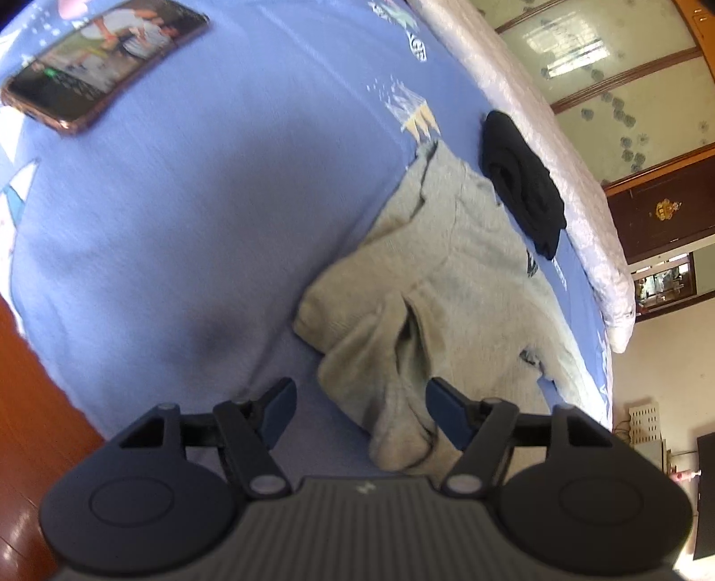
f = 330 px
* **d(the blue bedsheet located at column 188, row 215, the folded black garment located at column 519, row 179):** 0.514 meters.
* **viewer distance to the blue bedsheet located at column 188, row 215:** 0.150 meters.
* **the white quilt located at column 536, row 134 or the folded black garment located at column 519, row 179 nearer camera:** The folded black garment.
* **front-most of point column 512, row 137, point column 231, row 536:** Point column 231, row 536.
